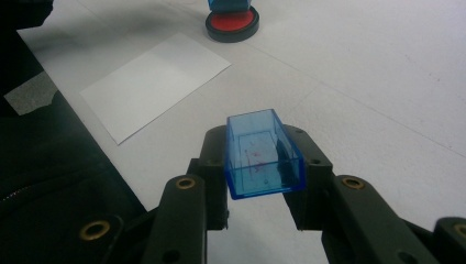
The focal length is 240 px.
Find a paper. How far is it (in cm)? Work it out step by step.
Pixel: (137, 91)
Opposite edges: (99, 118), (202, 46)
Span in pixels = sqrt((202 - 99)^2 + (118 - 46)^2) = 126 px
True span ≈ 14.5 cm
Depth = focal length * true span / span in pixels = 240 * 14.5 / 126 = 27.6 cm
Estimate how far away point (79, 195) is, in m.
0.20
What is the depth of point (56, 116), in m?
0.30
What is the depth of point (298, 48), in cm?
27.4
